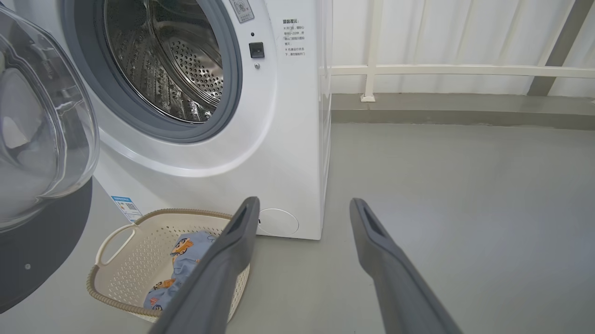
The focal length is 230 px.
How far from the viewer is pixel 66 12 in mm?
349

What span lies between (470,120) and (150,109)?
4.100 feet

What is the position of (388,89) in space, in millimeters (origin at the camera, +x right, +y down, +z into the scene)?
(503, -423, 1255)

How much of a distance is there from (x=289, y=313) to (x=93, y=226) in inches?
26.28

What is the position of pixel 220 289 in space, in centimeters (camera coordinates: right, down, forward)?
(-2.0, 3.2, 6.0)

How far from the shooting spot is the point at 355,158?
0.90 m

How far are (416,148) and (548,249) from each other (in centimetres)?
50.2

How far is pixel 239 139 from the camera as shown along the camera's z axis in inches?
17.63

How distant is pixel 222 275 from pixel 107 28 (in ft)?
1.83

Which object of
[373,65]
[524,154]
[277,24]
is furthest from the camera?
[373,65]

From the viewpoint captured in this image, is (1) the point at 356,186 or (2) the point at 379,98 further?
(2) the point at 379,98

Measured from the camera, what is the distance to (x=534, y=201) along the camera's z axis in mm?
645

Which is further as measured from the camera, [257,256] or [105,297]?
[257,256]

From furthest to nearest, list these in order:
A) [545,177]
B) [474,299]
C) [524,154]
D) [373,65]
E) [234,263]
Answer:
[373,65], [524,154], [545,177], [474,299], [234,263]

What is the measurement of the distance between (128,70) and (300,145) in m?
0.39

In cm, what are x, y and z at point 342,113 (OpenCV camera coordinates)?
(22.7, -25.9, 113.3)

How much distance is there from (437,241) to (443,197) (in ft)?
0.60

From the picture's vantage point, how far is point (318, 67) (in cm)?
33.6

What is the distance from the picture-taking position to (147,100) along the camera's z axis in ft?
1.64

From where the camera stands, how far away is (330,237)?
1.970 feet

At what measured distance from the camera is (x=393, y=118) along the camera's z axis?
111.0cm

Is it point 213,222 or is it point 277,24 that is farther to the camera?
point 213,222

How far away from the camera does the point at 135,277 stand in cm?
50.2
